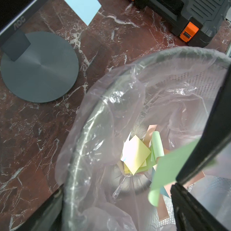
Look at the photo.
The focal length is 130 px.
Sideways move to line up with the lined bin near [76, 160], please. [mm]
left 30 millimetres
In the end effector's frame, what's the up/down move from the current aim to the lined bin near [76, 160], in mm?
up 24 millimetres
